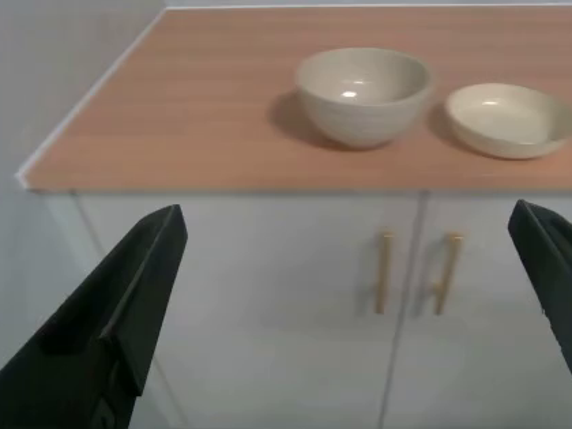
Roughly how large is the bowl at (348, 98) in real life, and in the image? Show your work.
True span ≈ 11.5 cm
Edges: (300, 98), (426, 98)
Span in pixels = 426 - 300 = 126 px
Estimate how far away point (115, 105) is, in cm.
52.4
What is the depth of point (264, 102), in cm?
52.3
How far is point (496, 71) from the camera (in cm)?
59.8
